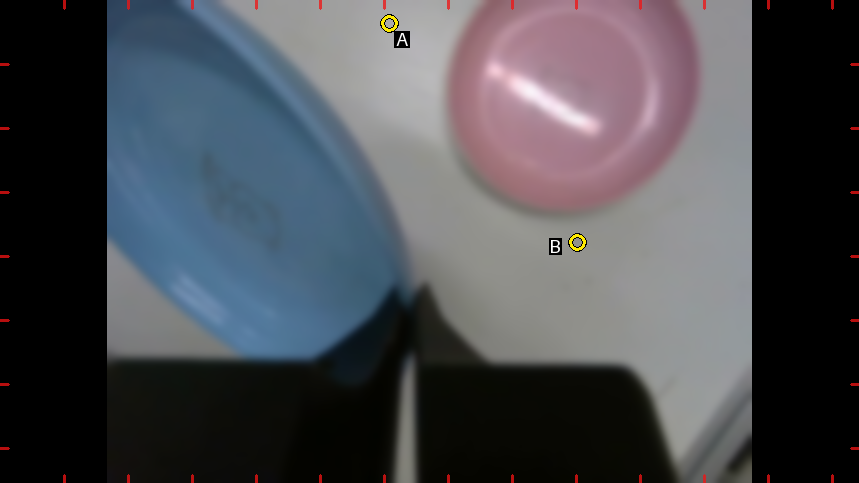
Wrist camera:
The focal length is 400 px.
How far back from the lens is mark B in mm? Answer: 372 mm.
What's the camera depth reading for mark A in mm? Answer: 355 mm.
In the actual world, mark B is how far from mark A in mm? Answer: 265 mm.
